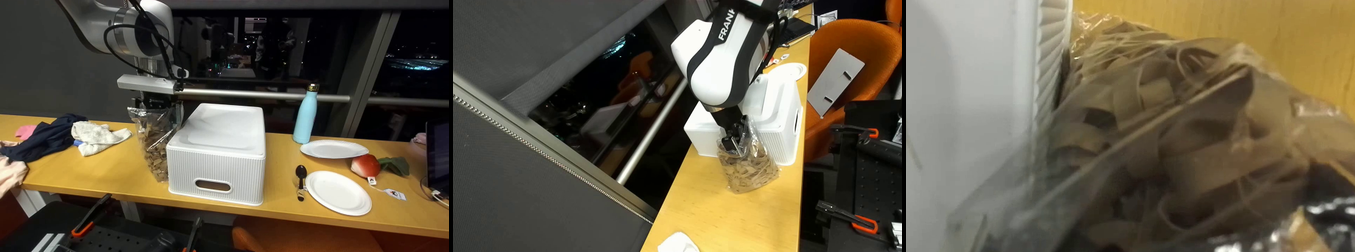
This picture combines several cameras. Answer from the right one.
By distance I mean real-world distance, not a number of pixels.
How far from point x=950, y=149 is point x=937, y=155? Roughly is fine.

~5 mm

Does the camera see point x=950, y=149 from a shorter distance than point x=1267, y=2?

yes

How far is point x=937, y=155 from where the picture was taken? Roughly is fine.

Point x=937, y=155 sits about 145 mm away.

